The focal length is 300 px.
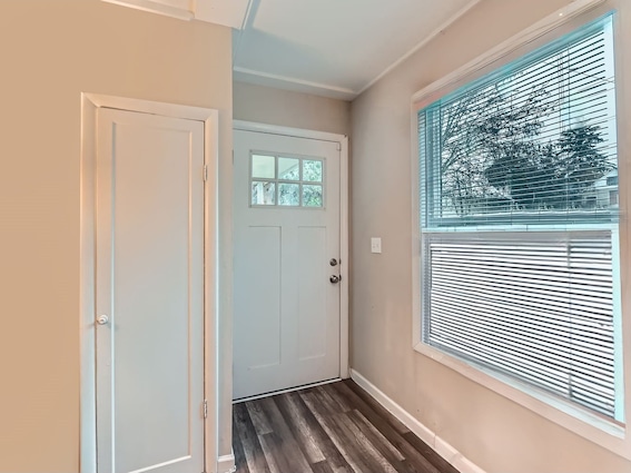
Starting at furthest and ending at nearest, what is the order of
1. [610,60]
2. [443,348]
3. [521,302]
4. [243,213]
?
[243,213], [443,348], [521,302], [610,60]

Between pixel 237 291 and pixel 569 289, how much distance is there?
1.99 m

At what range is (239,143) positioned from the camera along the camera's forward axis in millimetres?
2348

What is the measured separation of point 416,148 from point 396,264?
816 millimetres

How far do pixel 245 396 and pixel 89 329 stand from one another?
1395 mm

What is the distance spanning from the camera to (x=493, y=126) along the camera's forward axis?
5.29ft

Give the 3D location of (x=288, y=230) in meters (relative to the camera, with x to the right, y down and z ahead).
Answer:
(-0.24, -0.05, 2.54)

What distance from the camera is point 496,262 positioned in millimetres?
1590

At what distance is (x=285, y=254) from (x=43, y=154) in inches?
65.3

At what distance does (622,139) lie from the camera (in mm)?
1146

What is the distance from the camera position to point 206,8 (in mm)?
1537

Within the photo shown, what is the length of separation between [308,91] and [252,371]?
239cm

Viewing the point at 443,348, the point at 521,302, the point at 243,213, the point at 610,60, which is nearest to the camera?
the point at 610,60

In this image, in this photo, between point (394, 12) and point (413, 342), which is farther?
point (413, 342)

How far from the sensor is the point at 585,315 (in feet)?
4.10

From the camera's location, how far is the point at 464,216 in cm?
175

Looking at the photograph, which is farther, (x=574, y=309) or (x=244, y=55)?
(x=244, y=55)

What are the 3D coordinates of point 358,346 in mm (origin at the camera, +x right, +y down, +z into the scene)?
(376, 979, 2678)

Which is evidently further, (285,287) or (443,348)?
(285,287)

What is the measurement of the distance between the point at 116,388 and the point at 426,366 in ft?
5.83

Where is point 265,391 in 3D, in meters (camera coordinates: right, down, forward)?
(-0.42, 1.27, 2.44)

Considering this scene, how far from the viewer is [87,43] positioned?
1.41 meters

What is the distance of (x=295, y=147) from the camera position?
2565 millimetres
